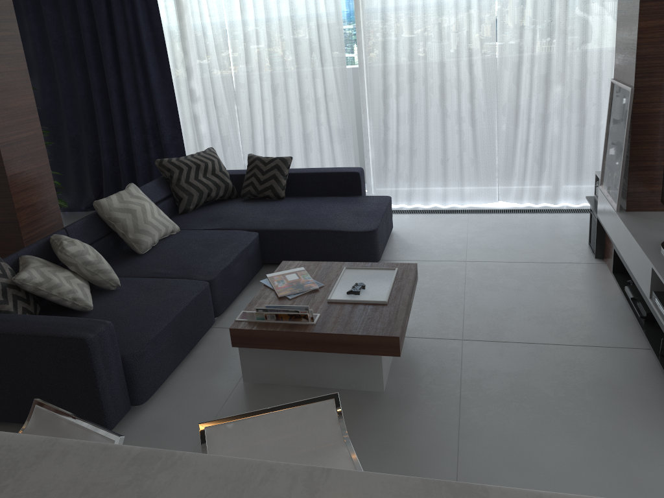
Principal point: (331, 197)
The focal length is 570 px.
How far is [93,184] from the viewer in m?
6.04

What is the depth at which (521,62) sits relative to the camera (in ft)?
15.4

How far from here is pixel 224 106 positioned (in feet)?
18.2

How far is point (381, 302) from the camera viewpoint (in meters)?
2.79

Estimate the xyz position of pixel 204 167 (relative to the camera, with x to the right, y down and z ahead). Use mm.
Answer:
(-1061, -252, 4768)

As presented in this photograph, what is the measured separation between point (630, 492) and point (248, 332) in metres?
1.63

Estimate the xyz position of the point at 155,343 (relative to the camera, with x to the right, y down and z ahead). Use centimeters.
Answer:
(-85, 71, 277)

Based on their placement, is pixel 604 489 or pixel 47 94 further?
pixel 47 94

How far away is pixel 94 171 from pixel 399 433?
4728 millimetres

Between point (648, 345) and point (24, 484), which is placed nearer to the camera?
point (24, 484)

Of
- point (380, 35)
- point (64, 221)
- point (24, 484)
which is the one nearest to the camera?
point (24, 484)

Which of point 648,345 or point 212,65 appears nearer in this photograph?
point 648,345

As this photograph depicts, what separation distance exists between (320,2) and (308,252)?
2305 millimetres

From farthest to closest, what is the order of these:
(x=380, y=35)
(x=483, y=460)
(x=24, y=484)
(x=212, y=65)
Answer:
1. (x=212, y=65)
2. (x=380, y=35)
3. (x=483, y=460)
4. (x=24, y=484)

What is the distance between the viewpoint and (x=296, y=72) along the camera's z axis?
5234 mm

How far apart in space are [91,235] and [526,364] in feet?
8.96

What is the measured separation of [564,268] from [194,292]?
237 cm

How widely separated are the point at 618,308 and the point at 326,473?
2.61m

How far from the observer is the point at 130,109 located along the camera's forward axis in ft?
18.6

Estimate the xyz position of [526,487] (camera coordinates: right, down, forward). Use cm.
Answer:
(70, 105, 207)

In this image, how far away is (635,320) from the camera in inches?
122

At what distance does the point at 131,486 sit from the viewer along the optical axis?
1201 mm

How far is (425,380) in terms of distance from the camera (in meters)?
2.74
